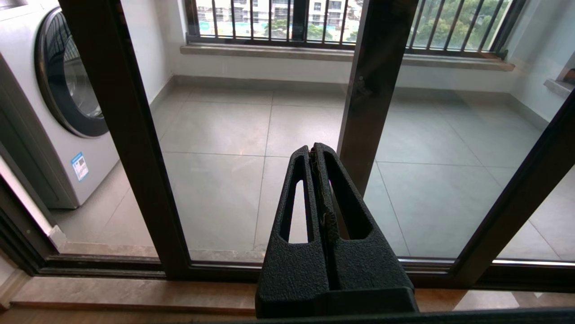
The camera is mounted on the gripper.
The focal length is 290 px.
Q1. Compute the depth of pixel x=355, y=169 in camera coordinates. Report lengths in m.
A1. 0.621 m.

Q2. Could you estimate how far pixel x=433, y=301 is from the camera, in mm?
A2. 809 mm.

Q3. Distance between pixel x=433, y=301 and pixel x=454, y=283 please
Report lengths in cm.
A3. 7.9 cm.

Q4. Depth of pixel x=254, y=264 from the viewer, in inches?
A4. 36.3 in.

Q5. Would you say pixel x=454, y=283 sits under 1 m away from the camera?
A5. Yes.

